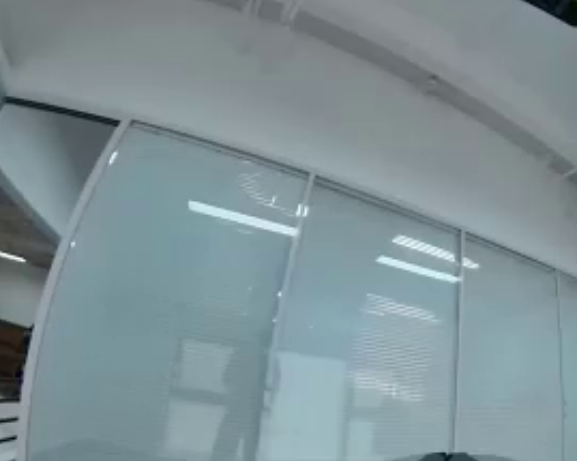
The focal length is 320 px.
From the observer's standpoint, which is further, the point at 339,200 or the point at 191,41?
the point at 191,41

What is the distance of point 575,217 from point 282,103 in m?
2.81

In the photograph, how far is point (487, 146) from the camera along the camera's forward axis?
2393 millimetres

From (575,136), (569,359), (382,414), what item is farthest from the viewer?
(575,136)

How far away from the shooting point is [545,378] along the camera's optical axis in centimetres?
159.8

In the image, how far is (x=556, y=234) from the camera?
217.4 centimetres

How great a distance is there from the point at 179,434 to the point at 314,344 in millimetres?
731

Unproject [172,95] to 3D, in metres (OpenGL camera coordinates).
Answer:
(-0.693, 0.767, -2.005)

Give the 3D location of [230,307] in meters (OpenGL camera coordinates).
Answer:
(-0.277, -0.346, -1.579)

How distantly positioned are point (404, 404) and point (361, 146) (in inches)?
62.30

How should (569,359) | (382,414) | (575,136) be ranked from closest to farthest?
(382,414) < (569,359) < (575,136)

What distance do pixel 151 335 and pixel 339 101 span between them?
5.754 ft

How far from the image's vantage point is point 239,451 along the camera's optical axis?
131.6 centimetres

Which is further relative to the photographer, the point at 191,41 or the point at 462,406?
the point at 191,41

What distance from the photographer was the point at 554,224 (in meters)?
2.22

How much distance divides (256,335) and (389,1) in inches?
83.31

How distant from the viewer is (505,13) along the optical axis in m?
1.61

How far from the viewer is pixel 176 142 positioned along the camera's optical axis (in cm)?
188.0

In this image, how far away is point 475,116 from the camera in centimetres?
247.7

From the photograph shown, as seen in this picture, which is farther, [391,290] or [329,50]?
[329,50]

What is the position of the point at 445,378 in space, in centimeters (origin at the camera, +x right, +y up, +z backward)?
(82.6, -83.2, -154.6)

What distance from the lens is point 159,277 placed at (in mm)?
1588

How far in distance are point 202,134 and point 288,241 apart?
761 millimetres
